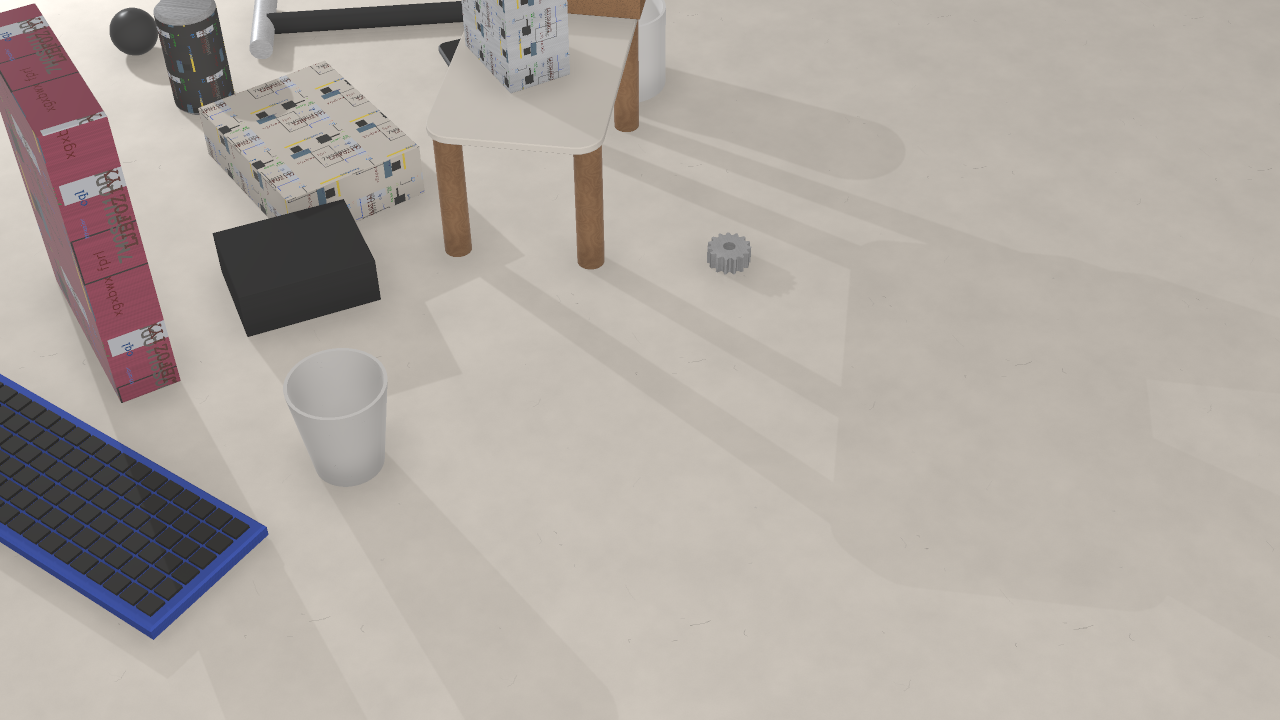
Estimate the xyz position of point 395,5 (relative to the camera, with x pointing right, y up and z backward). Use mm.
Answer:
(-290, 421, -1907)

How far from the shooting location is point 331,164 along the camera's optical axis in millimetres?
1620

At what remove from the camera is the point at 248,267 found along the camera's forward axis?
151.9 centimetres

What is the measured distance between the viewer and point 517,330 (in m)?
1.528

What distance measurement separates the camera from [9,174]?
5.610 feet

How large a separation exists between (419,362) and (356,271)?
11.1 centimetres

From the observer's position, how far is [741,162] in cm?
172.1

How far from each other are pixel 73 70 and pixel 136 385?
29.2cm

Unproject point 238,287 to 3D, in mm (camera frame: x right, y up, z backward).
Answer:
(-374, 68, -1498)

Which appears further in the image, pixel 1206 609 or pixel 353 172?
pixel 353 172

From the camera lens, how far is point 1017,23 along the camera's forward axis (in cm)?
192.1

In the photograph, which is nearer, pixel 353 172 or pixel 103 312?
pixel 103 312

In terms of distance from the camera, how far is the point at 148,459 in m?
1.390

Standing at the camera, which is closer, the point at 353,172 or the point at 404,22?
the point at 353,172

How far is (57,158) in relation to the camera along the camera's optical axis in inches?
50.25

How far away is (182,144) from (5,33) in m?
0.387

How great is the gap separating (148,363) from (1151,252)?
974 mm
